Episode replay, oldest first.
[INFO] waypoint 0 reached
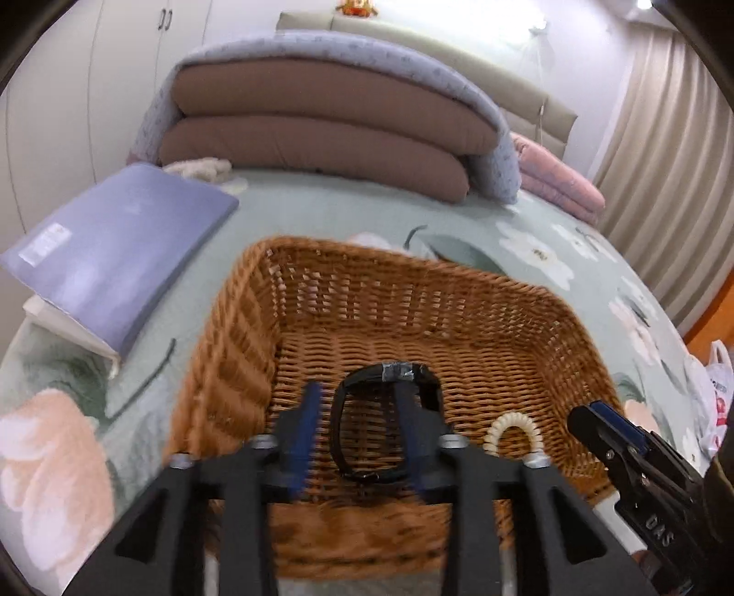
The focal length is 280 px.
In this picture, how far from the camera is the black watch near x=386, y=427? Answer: 0.161 m.
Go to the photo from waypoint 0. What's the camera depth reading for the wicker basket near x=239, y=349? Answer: 0.137 m.
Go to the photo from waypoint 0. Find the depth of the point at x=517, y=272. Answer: 0.383 m.
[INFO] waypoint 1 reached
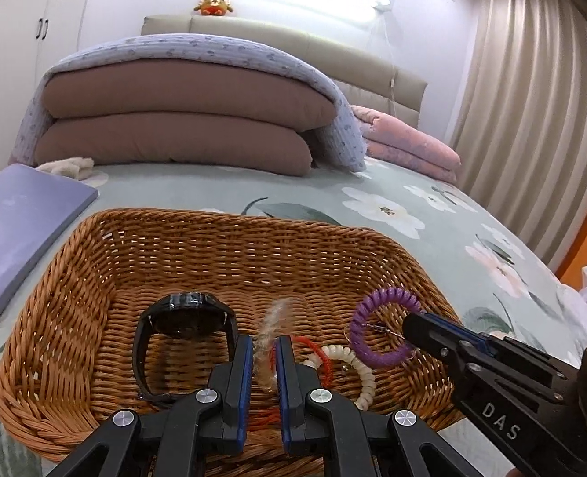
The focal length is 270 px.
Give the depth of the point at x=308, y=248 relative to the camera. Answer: 0.240 m.
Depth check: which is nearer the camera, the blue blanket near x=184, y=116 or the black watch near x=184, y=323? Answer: The black watch.
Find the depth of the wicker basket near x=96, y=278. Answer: 0.162 m.
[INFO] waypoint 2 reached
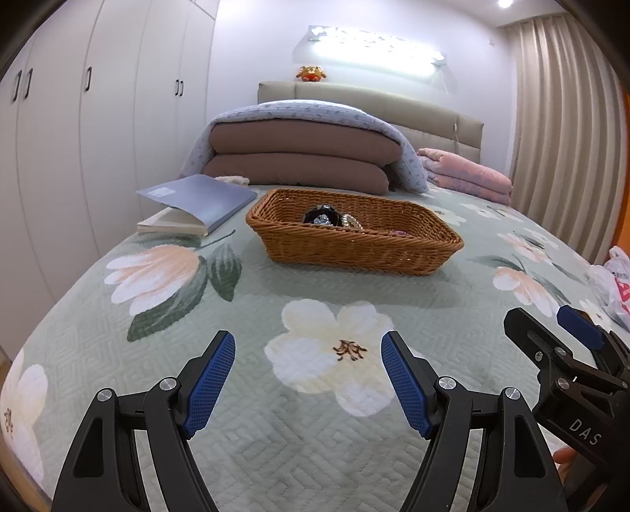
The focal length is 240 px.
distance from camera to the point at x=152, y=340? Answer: 0.185 m.
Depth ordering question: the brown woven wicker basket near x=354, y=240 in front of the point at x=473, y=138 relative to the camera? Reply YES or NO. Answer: YES.
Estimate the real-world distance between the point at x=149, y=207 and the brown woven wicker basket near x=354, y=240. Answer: 1.442 m.
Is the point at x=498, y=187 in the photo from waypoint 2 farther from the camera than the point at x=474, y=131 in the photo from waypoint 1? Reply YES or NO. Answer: NO.
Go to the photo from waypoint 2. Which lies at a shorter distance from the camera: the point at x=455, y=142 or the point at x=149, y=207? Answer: The point at x=149, y=207.
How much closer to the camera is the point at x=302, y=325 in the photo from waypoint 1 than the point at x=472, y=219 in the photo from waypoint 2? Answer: 0.462 m.
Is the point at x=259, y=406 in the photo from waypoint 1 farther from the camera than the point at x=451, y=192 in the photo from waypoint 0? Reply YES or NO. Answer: NO.
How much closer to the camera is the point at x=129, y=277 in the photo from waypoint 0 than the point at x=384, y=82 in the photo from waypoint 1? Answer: 1.360 m.
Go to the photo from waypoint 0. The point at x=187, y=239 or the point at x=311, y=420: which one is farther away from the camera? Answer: The point at x=187, y=239.
